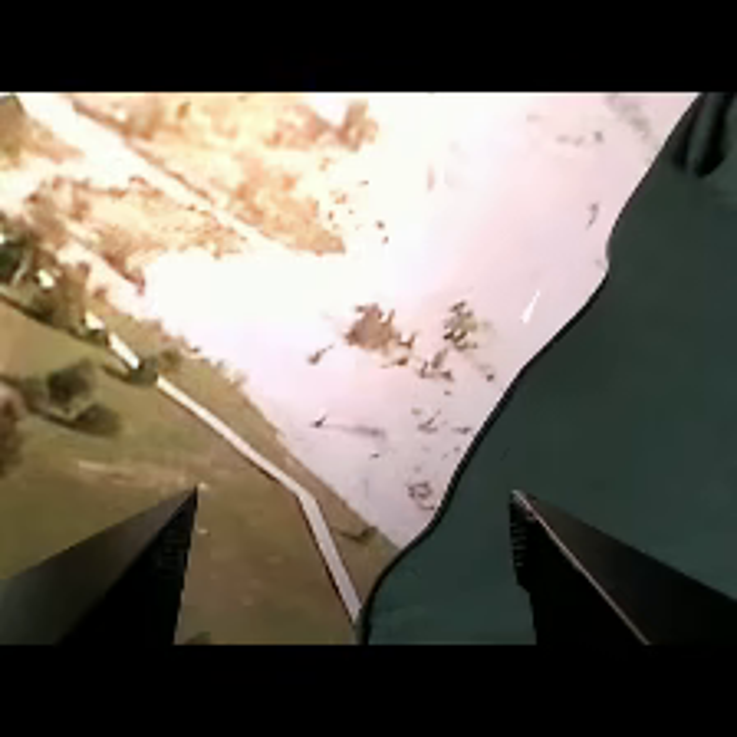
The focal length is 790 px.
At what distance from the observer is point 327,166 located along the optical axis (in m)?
0.206

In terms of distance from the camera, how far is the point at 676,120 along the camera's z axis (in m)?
0.225

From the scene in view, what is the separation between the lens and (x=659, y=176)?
234 mm
